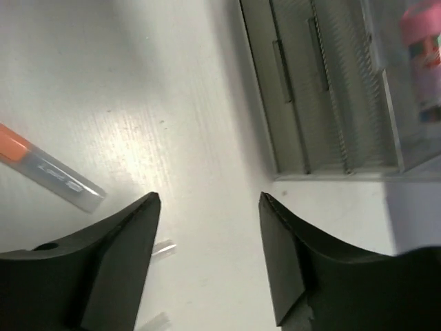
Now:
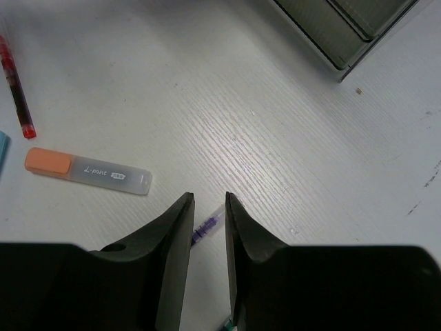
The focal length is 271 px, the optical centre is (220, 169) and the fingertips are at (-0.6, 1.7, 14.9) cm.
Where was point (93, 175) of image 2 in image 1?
[46, 174]
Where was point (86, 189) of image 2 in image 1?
[25, 182]
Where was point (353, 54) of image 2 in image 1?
[294, 172]
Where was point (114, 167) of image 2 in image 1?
[73, 176]
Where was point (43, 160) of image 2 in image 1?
out of view
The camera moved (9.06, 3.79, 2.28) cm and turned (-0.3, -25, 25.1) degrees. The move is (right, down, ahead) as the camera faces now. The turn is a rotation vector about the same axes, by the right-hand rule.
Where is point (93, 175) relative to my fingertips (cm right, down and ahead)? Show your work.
Same point in image 1: (46, 174)
Lens distortion: small
Without the rotation = (46, 174) rotated by (0.3, 25, -25.1) degrees = (195, 211)
Disparity in x = 195 - 93 = 102 px
Pixels from centre = 195 - 220 = -25 px
Depth = (focal length · move right - pixels from centre · move ahead) / disparity = (271 · 9.06 - (-25) · 2.28) / 102 = (2455.26 - (-57)) / 102 = 2512.26 / 102 = 24.6 cm
Right of the camera = (x - centre x) · depth / focal length = (93 - 220) · 24.6 / 271 = -11.5 cm
Down from the camera = (y - centre y) · depth / focal length = (175 - 169) · 24.6 / 271 = 0.5 cm
Offset = (right, down, depth) - fingertips = (-11.5, 0.5, 24.6) - (-0.6, 1.7, 14.9) = (-10.9, -1.2, 9.7) cm
Between the fingers? no
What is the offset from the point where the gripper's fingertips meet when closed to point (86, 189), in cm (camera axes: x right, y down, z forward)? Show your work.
Same point in image 1: (25, 182)
Lens distortion: small
Without the rotation = (25, 182) rotated by (0.3, 25, -25.1) degrees = (184, 223)
Disparity in x = 184 - 86 = 98 px
Pixels from centre = 184 - 220 = -36 px
Depth = (focal length · move right - pixels from centre · move ahead) / disparity = (271 · 9.06 - (-36) · 2.28) / 98 = (2455.26 - (-82.08)) / 98 = 2537.34 / 98 = 25.9 cm
Right of the camera ≈ -13.0 cm
Down from the camera ≈ 1.9 cm
Offset = (right, down, depth) - fingertips = (-13.0, 1.9, 25.9) - (-0.6, 1.7, 14.9) = (-12.4, 0.2, 11.0) cm
Between the fingers? no
